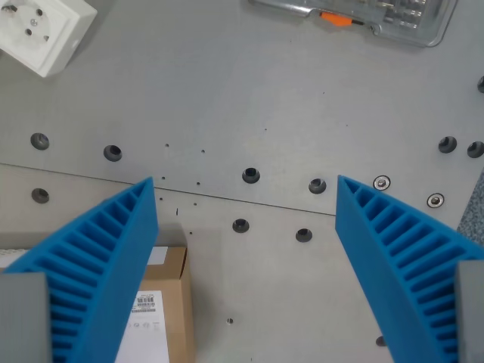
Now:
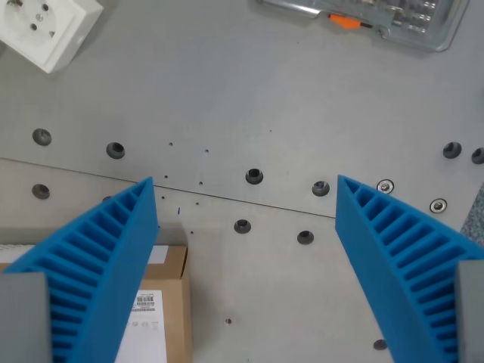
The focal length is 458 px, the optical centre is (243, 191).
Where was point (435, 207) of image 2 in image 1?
[433, 202]
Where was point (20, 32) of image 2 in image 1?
[15, 37]
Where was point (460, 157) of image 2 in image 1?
[455, 151]
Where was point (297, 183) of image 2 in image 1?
[294, 181]
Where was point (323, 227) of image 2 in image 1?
[321, 224]
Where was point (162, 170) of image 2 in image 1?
[159, 172]
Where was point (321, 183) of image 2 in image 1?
[318, 180]
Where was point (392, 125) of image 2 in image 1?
[386, 121]
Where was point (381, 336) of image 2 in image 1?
[381, 334]
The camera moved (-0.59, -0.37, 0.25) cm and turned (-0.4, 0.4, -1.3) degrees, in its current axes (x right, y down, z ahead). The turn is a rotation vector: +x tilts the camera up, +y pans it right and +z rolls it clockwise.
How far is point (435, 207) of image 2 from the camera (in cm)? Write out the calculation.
In image 1: (433, 202)
Lens distortion: small
With the camera's turn undone = (433, 202) rotated by (0.4, -0.4, 1.3) degrees = (429, 203)
Parallax in x = 429 - 435 = -6 px, too small to triangulate
Depth by eye ≈ 47.9 cm
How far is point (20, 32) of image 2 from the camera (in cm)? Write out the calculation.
In image 1: (15, 37)
Lens distortion: small
With the camera's turn undone = (15, 37) rotated by (0.4, -0.4, 1.3) degrees = (14, 28)
Parallax in x = 14 - 20 = -6 px, too small to triangulate
Depth by eye ≈ 36.0 cm
